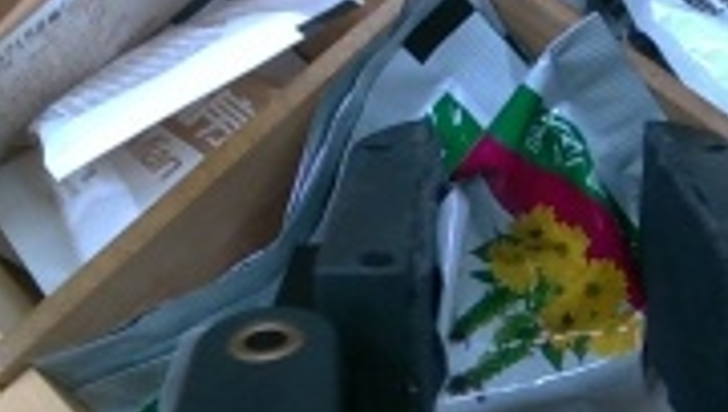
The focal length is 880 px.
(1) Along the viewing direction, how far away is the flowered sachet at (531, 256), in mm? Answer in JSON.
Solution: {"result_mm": 93}
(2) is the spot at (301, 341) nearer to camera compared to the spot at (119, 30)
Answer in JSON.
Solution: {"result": true}
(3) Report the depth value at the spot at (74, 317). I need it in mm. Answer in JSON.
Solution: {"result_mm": 93}
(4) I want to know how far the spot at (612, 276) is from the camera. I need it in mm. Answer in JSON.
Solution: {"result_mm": 95}
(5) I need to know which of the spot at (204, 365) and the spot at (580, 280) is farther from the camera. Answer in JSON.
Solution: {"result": "spot at (580, 280)"}
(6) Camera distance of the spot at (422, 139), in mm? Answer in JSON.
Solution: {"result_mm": 91}
